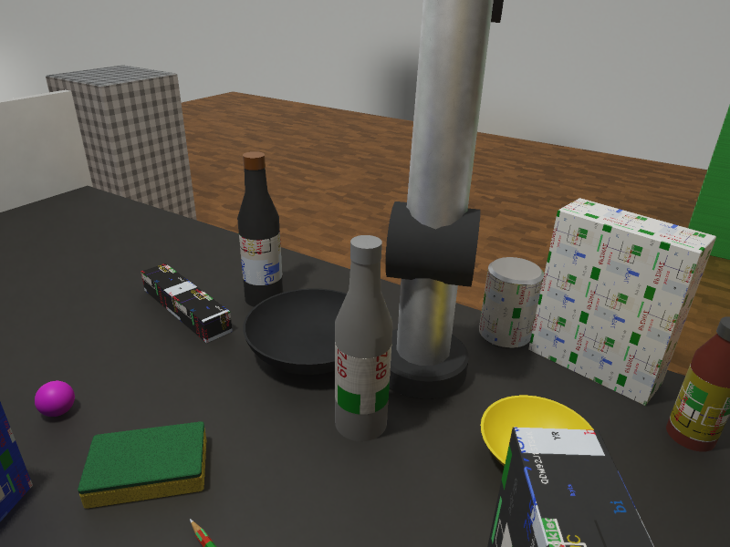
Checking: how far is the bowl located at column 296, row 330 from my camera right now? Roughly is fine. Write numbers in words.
Seventy-eight centimetres.

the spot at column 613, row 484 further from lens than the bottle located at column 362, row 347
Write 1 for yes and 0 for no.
0

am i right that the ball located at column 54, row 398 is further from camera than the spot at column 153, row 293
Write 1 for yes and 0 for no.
0

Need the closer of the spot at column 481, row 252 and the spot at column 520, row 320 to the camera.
The spot at column 520, row 320.

